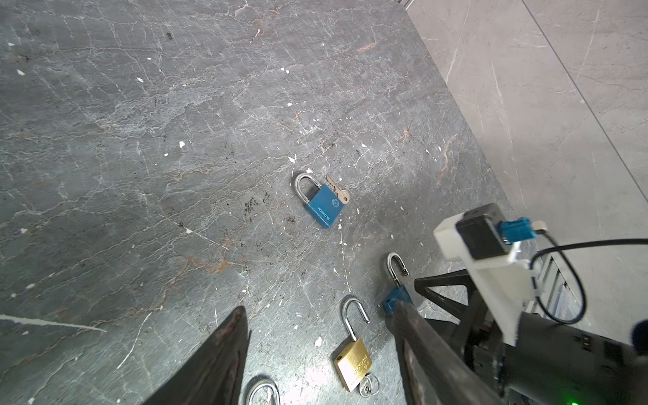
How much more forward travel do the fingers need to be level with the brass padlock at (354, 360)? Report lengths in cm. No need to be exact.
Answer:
The along-axis distance from the fingertips to the brass padlock at (354, 360) works out to 7 cm.
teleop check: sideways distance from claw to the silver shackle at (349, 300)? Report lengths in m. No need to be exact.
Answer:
For the fingers to line up with the silver shackle at (349, 300), the hand should shift 0.03 m right.
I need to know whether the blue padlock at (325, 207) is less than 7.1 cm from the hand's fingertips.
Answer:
Nope
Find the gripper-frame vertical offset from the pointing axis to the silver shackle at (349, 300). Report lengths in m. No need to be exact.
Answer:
The TCP, moving up or down in the gripper frame to center on the silver shackle at (349, 300), needs to go 0.12 m down.
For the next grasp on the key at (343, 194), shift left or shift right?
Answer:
In the photo, the key at (343, 194) is found to the right of the gripper.
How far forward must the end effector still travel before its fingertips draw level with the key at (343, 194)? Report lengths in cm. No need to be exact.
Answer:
The gripper's remaining advance to be level with the key at (343, 194) is 20 cm.
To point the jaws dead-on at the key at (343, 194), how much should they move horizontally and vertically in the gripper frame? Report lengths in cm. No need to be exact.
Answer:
The sideways and vertical offset from the gripper's axis to the key at (343, 194) is 3 cm right and 5 cm down.
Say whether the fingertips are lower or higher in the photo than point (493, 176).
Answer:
In the photo, the fingertips appear lower than point (493, 176).
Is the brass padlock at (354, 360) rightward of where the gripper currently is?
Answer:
Yep
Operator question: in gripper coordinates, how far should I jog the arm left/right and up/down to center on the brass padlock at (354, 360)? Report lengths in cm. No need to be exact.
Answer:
Aligning the claw with the brass padlock at (354, 360) in the gripper's own frame takes 3 cm right and 15 cm down.
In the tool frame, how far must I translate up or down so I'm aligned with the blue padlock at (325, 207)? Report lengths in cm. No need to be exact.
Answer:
The TCP, moving up or down in the end effector's frame to center on the blue padlock at (325, 207), needs to go 4 cm down.
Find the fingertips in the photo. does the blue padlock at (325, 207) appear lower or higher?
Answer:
In the photo, the blue padlock at (325, 207) appears higher than the fingertips.
